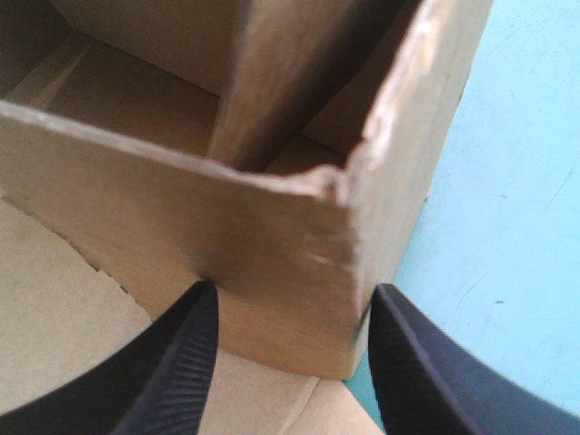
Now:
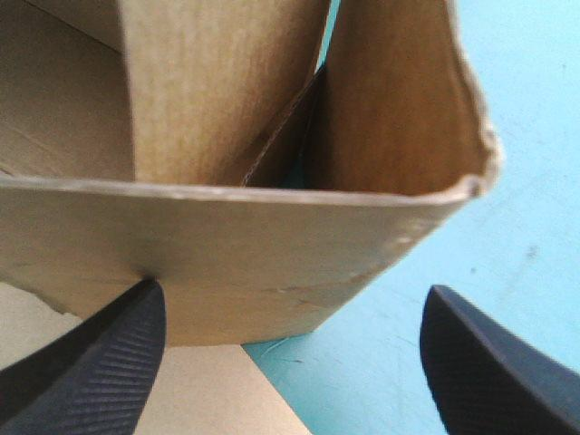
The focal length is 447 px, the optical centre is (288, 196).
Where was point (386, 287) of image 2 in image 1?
[570, 211]
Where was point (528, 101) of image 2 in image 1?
out of view
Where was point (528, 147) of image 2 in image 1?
out of view
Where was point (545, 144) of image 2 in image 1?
out of view
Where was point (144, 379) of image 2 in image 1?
on the gripper
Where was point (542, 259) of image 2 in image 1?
out of view
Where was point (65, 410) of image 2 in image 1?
on the gripper
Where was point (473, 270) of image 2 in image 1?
out of view
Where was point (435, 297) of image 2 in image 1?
on the gripper
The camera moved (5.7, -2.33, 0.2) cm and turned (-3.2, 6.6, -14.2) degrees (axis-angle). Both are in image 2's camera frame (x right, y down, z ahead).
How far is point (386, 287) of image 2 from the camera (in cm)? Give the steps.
In image 1: (570, 211)
Lens distortion: small
Corrected for the turn = (570, 211) rotated by (3.2, -6.6, 14.2) degrees = (494, 244)
Disparity in x = 494 - 386 = 108 px
Pixels from centre = 494 - 288 = 206 px
Depth = (focal length * move right - pixels from centre * move ahead) / disparity = (447 * 5.7 - 206 * 0.2) / 108 = (2547.9 - 41.2) / 108 = 2506.7 / 108 = 23.2 cm
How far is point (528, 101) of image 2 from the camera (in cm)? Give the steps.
In image 1: out of view, so can't triangulate
Depth by eye ~ 29.6 cm
